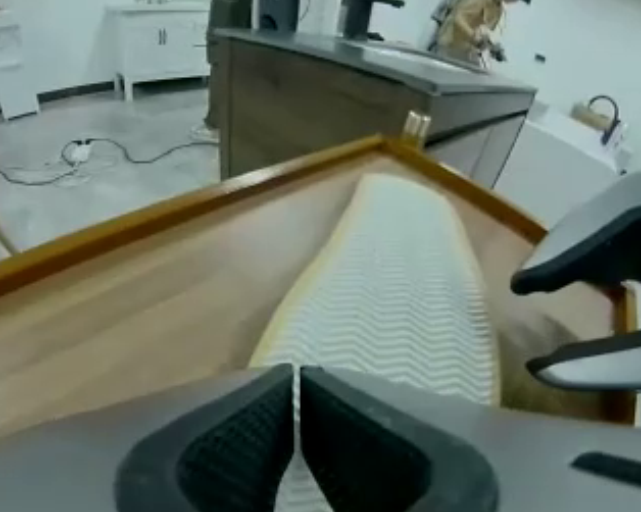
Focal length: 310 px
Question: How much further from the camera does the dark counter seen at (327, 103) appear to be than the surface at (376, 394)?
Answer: Approx. 32.2 centimeters

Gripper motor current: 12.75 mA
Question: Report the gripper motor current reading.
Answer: 12.75 mA

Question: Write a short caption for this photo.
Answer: A gripper hovers over a pale, zigzag-textured object on a wooden surface.

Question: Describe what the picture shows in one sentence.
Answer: A gripper with dark fingertips is above a wood-rimmed surface holding a long white object with a zigzag pattern, in a room with a counter, a white cabinet and cables on the floor.

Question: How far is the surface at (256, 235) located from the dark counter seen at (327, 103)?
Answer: Approx. 29.7 centimeters

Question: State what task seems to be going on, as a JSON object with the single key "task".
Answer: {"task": "grasping or handling a white textured object on a wooden surface"}

